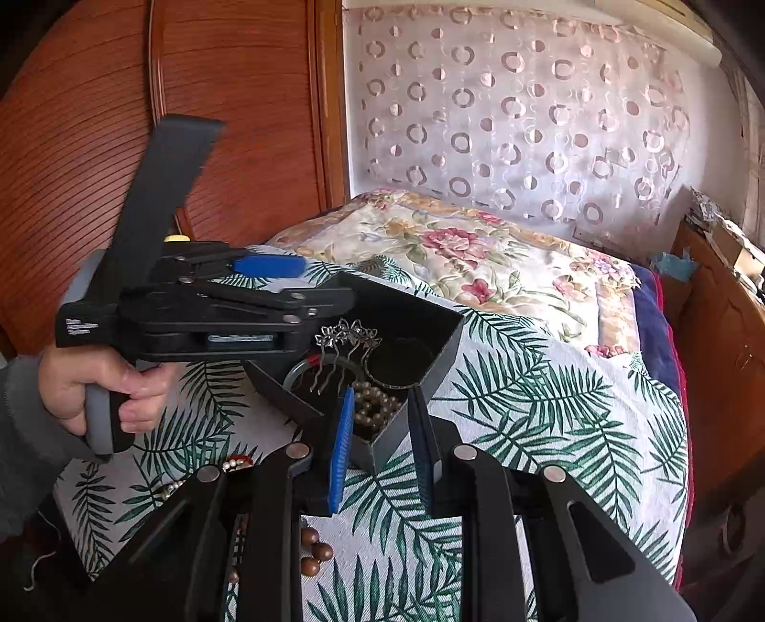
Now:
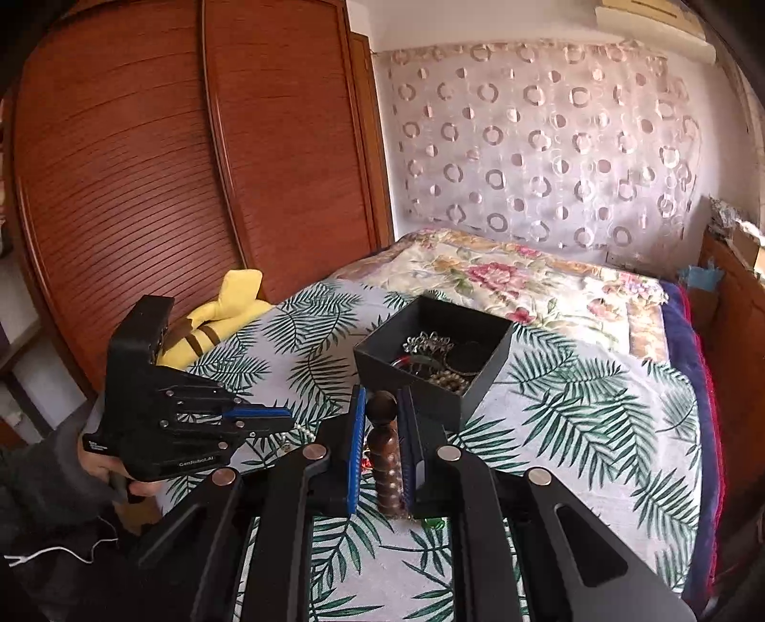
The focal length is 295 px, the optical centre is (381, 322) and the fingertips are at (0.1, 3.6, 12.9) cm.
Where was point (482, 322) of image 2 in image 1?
[427, 310]
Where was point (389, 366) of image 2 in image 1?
[279, 383]
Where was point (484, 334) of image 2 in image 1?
[428, 324]
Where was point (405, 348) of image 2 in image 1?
[317, 341]
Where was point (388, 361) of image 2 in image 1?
[289, 365]
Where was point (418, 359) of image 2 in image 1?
[332, 359]
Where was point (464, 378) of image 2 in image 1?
[389, 395]
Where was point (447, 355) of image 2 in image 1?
[371, 356]
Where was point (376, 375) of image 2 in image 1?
[267, 388]
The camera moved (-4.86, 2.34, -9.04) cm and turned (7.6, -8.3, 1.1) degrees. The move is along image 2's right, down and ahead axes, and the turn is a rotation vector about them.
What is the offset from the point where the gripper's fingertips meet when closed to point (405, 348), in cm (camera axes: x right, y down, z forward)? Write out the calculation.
In image 1: (317, 341)
Lens distortion: small
Without the rotation = (317, 341) rotated by (-7.6, 8.3, -1.1) degrees = (361, 381)
Disparity in x = 361 − 405 = -44 px
Pixels from centre = 361 − 381 = -20 px
Depth = (focal length × move right − pixels from centre × move ahead) ÷ disparity = (295 × (-4.86) − (-20) × (-9.04)) ÷ (-44) = (-1433.7 − 180.8) ÷ (-44) = -1614.5 ÷ (-44) = 36.7 cm
Right of the camera = (x − centre x) × depth ÷ focal length = (405 − 381) × 36.7 ÷ 295 = 3.0 cm
Down from the camera = (y − centre y) × depth ÷ focal length = (348 − 322) × 36.7 ÷ 295 = 3.2 cm
From the fingertips = (right, down, depth) − fingertips = (3.0, 3.2, 36.7) − (0.1, 3.6, 12.9) = (2.9, -0.4, 23.8) cm
Between the fingers? no
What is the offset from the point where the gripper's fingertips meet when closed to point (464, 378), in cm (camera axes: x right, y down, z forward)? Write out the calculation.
In image 1: (389, 395)
Lens distortion: small
Without the rotation = (389, 395) rotated by (-7.6, 8.3, -1.1) degrees = (435, 439)
Disparity in y = 439 − 378 = 61 px
Pixels from centre = 439 − 322 = 117 px
Depth = (focal length × move down − pixels from centre × move ahead) ÷ disparity = (295 × 2.34 − 117 × (-9.04)) ÷ 61 = (690.3 − (-1057.68)) ÷ 61 = 1747.98 ÷ 61 = 28.7 cm
Right of the camera ≈ 8.4 cm
Down from the camera ≈ 5.7 cm
From the fingertips = (right, down, depth) − fingertips = (8.4, 5.7, 28.7) − (0.1, 3.6, 12.9) = (8.3, 2.1, 15.8) cm
Between the fingers? no
